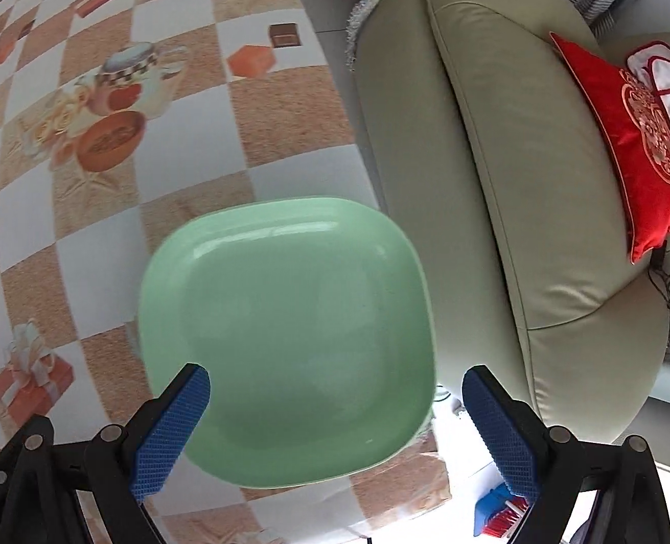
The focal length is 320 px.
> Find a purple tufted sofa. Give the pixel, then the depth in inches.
can't see any purple tufted sofa
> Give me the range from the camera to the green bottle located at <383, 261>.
no green bottle in this image
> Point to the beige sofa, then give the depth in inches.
<538, 174>, 9.7 inches
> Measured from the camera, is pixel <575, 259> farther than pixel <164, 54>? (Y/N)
Y
